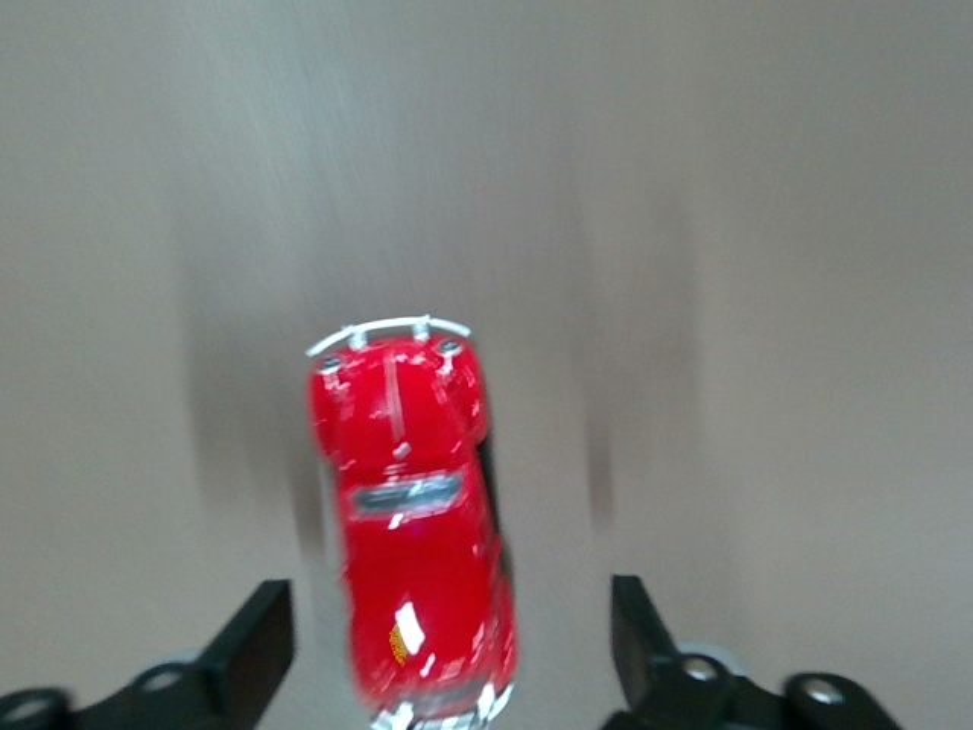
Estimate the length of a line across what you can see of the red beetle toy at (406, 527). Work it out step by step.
True size ≈ 4.0 cm
Opposite edges: (340, 537), (491, 516)
Apparent size = √((491 - 340)² + (537 - 516)²) = 152 px
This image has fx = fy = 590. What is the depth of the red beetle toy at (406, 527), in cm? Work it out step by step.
Distance = focal length × true size / apparent size = 590 × 4.0 / 152 = 15.5 cm
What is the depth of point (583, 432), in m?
0.178
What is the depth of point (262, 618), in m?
0.133
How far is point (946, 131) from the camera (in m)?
0.187
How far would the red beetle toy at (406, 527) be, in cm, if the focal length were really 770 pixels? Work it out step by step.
Distance = focal length × true size / apparent size = 770 × 4.0 / 152 = 20.3 cm
